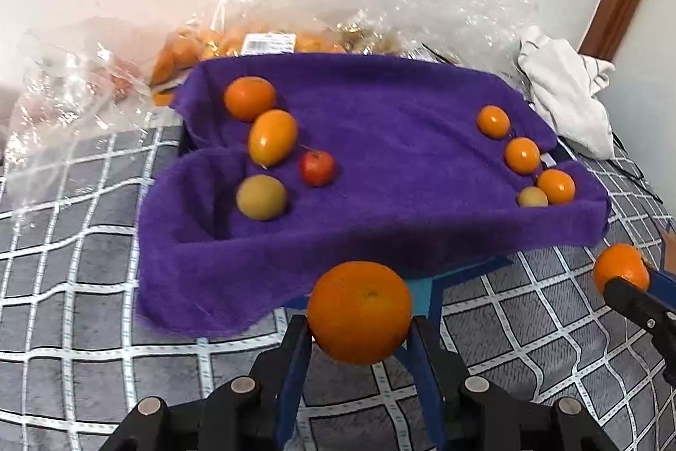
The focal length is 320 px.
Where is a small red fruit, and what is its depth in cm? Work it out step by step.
Position in the image: (315, 164)
Edge pixels: (317, 150), (317, 186)
Apparent size = 186 - 150 = 36 px
Physical size ≈ 2.3 cm
Distance from the camera = focal length · physical size / apparent size = 320 · 2.3 / 36 = 20.4 cm
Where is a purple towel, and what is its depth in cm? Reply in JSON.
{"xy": [422, 195], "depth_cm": 21.8}
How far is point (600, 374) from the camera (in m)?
0.160
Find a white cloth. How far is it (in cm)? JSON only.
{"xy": [566, 78], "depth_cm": 30.8}
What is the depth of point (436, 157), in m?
0.246
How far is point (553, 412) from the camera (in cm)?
6.3
